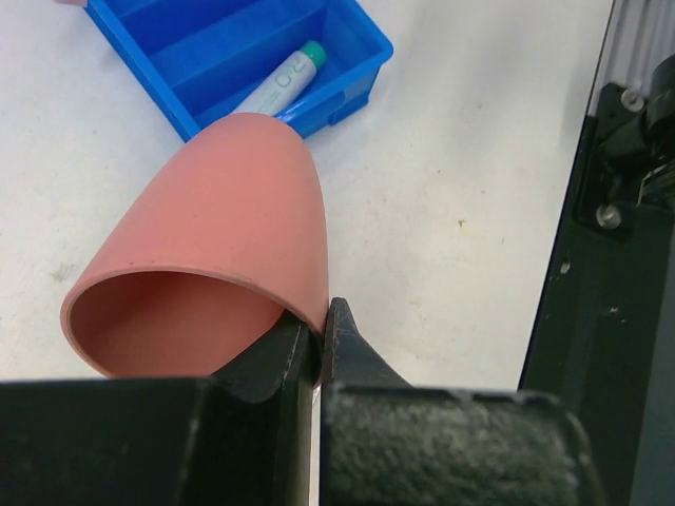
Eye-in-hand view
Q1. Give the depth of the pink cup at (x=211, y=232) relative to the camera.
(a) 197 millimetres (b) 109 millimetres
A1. b

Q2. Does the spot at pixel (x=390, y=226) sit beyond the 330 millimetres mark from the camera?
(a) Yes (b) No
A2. a

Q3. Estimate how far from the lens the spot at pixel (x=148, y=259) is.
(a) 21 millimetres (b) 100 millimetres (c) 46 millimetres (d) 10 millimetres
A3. b

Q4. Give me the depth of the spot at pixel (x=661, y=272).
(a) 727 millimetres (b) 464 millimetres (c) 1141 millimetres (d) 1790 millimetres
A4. b

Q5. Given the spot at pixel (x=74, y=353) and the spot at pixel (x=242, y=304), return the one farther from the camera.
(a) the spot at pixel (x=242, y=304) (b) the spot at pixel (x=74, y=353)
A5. b

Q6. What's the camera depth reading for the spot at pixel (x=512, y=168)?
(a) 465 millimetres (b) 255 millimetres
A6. a

